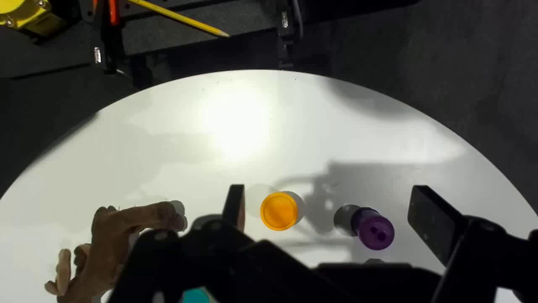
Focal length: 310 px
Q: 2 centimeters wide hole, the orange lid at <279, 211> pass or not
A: No
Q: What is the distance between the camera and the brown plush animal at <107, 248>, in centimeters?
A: About 42.5 centimeters
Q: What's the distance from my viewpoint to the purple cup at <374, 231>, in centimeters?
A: About 40.2 centimeters
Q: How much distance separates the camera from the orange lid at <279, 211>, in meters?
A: About 0.401 meters
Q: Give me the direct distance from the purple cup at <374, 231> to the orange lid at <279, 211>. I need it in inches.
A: About 5.0 inches
